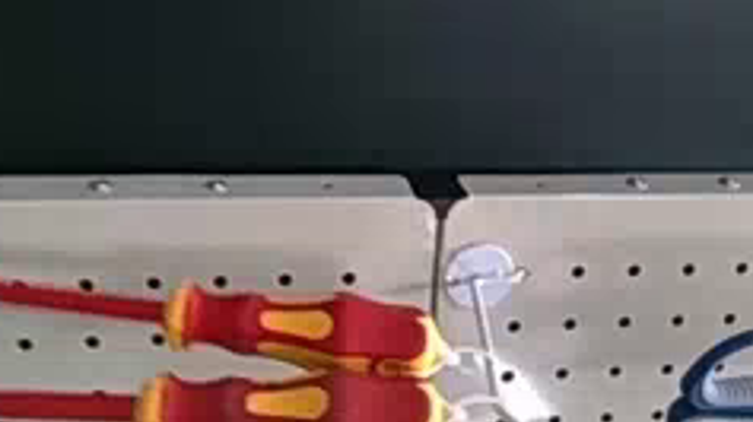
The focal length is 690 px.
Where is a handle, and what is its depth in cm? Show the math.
Location: (341, 420)
Edge pixels: (138, 418), (449, 418)
Size in the image = 449 - 138 = 311 px
Real size ≈ 10.0 cm
Distance from the camera = focal length * real size / size in the image = 690 * 10.0 / 311 = 22.2 cm
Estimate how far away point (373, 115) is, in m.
0.33
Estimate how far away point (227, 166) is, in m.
0.33
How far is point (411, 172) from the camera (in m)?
0.34
